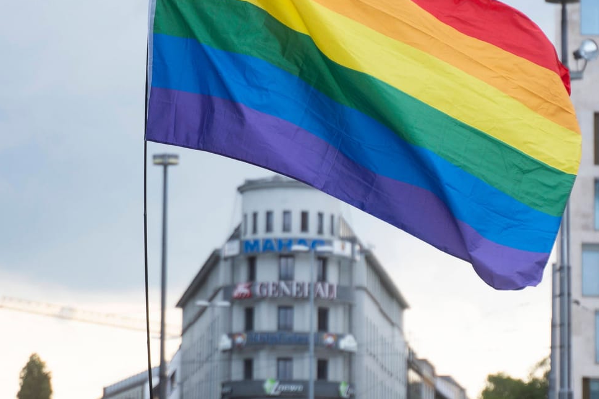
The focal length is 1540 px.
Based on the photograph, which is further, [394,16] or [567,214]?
[567,214]

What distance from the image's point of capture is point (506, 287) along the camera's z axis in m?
9.85

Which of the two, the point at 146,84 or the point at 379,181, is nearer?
the point at 146,84

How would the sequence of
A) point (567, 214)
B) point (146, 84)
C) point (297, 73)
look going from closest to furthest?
point (146, 84), point (297, 73), point (567, 214)

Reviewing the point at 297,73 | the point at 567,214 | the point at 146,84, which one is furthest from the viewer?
the point at 567,214

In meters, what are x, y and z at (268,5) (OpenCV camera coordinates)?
(-0.20, -1.23, 9.76)

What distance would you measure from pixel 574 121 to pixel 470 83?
0.89 metres

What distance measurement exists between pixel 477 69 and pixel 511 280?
1.53m

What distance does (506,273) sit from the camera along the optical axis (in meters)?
9.99

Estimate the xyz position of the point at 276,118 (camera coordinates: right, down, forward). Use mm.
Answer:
(-142, -504, 9537)

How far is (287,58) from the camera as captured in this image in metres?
9.73

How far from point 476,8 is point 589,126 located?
216 ft

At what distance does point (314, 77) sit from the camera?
9795 mm

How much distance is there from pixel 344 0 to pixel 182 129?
156 centimetres

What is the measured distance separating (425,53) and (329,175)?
4.13 ft

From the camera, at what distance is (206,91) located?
30.7 feet

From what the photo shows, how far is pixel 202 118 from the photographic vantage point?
934 centimetres

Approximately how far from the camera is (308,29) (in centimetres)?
980

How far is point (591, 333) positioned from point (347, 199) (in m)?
66.0

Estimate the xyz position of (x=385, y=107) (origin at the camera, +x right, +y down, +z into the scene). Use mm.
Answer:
(550, -592, 9834)

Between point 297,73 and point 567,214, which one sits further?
point 567,214

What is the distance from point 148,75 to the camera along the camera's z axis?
8402 millimetres

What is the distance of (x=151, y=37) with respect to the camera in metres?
8.98
